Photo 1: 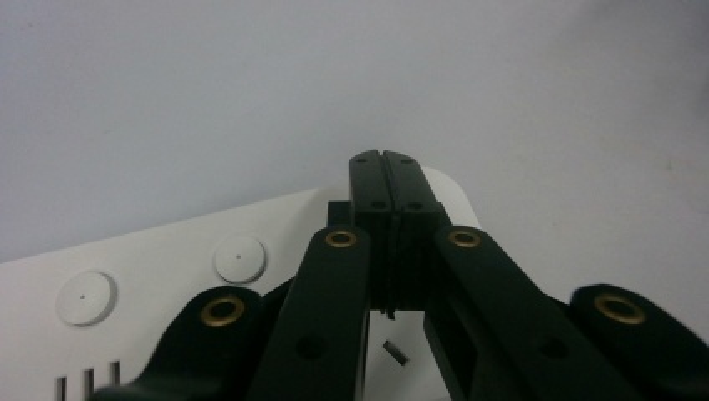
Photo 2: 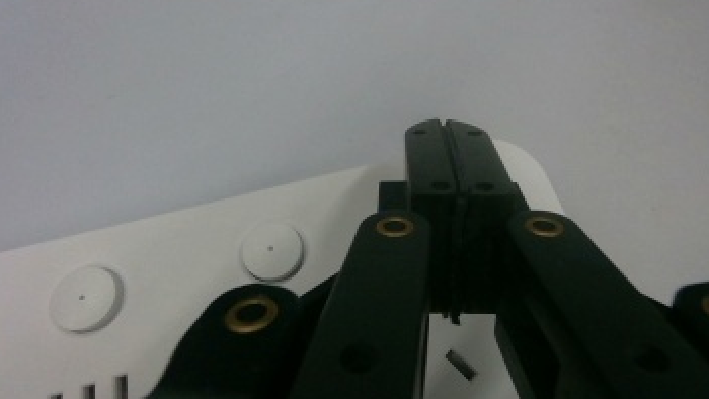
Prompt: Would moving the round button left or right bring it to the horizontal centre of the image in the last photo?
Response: right

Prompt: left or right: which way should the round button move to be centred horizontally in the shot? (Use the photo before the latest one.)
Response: right

